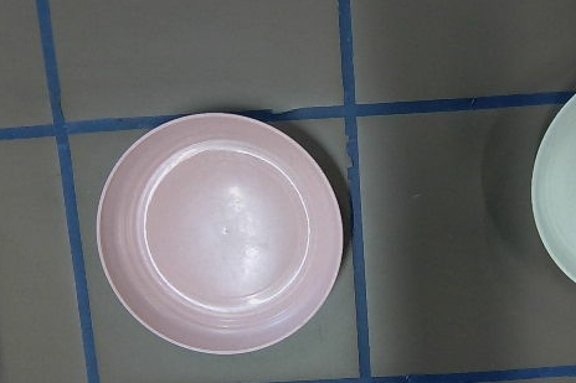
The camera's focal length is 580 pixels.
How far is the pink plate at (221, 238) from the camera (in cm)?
48.1
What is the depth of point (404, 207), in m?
0.488
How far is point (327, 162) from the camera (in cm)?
48.4
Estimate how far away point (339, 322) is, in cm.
50.5
